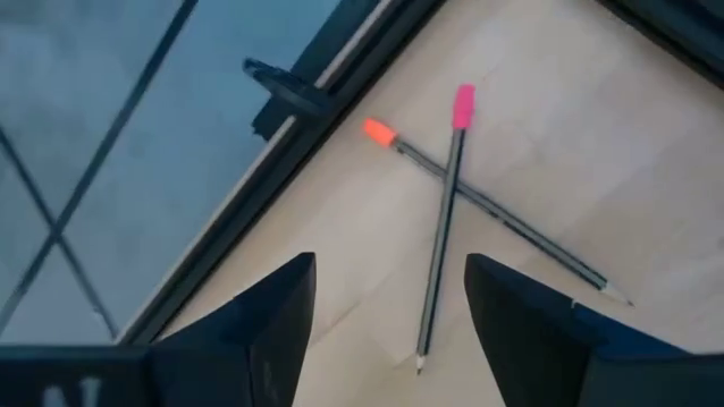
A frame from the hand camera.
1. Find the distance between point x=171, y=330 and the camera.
334mm from the camera.
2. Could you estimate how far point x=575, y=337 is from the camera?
It's 61mm away.
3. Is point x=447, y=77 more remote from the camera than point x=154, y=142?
no
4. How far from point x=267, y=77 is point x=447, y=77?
roughly 115mm
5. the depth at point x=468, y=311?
Approximately 227mm.
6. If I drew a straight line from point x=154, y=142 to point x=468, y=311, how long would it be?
They're about 1605mm apart.
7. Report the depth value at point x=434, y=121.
Around 231mm.
